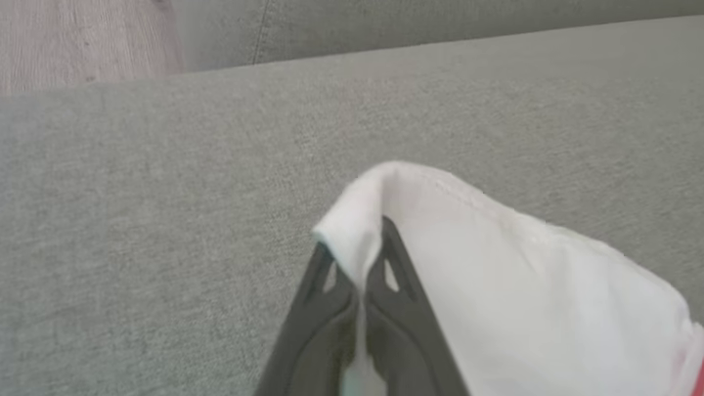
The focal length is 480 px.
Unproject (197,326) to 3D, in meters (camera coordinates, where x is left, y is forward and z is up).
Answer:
(0.045, 0.141, -0.038)

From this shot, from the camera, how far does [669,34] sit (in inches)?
11.51

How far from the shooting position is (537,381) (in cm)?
12.9

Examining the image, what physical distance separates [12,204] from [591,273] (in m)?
0.188

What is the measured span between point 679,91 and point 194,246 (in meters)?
0.254

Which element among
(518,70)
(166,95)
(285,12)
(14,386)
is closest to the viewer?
(14,386)

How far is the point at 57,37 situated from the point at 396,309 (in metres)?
0.791

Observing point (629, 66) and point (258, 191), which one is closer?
point (258, 191)

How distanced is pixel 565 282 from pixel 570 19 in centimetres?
35.9

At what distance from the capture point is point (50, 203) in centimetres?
16.0

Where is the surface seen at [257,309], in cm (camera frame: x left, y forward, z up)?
(2.9, 14.6, -3.4)

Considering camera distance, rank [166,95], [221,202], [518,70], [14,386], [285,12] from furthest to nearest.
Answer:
[285,12] → [518,70] → [166,95] → [221,202] → [14,386]

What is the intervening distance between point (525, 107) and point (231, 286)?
15.6 cm

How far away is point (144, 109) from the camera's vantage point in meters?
0.195

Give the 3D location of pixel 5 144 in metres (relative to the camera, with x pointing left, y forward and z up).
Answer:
(0.129, 0.176, 0.020)

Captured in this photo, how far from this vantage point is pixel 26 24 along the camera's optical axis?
69.1 cm

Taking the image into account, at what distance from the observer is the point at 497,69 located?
0.790 feet

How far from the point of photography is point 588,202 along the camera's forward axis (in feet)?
0.618

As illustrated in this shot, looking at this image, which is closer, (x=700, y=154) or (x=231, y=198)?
(x=231, y=198)

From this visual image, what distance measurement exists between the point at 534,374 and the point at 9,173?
0.183 metres

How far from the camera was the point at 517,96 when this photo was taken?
0.745 ft

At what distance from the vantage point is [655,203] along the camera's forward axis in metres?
0.193

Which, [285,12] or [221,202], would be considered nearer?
[221,202]
